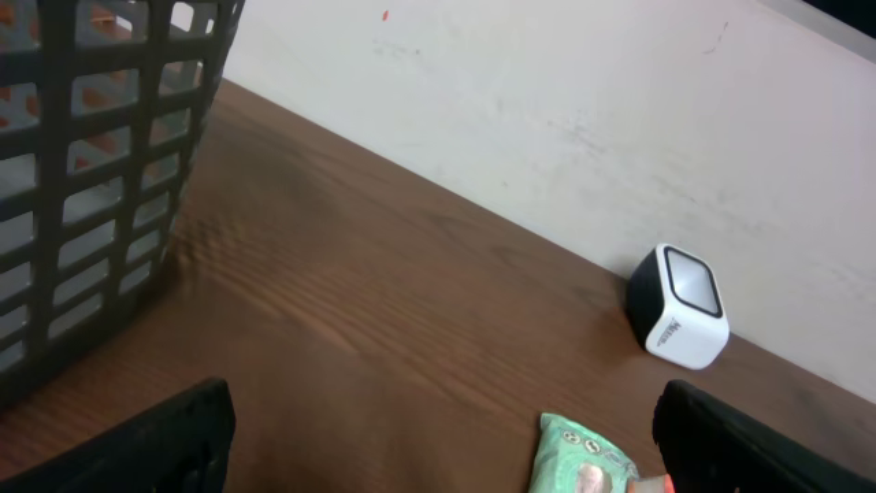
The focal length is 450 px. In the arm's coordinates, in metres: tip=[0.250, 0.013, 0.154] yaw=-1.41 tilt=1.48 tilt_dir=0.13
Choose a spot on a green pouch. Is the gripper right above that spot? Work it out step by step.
Green pouch: at (582, 466)
Where the gripper would land: below the picture
Error right in the picture: about 0.162 m
Error up in the picture: about 0.105 m
Picture right, in the arm's axes = (cos(yaw), sin(yaw)) = (cos(-1.41), sin(-1.41)) = (0.160, -0.987)
Picture up, in the arm's axes = (-sin(yaw), cos(yaw)) = (0.987, 0.160)
Move = error right * picture right + error up * picture up = 0.162 * (0.160, -0.987) + 0.105 * (0.987, 0.160) = (0.130, -0.143) m
Target = tip + move = (0.250, 0.013) + (0.130, -0.143) = (0.380, -0.130) m
Length of the move = sqrt(0.130^2 + (-0.143)^2) = 0.193 m
Lined up (within 0.02 m)? 0.193 >= 0.02, so no
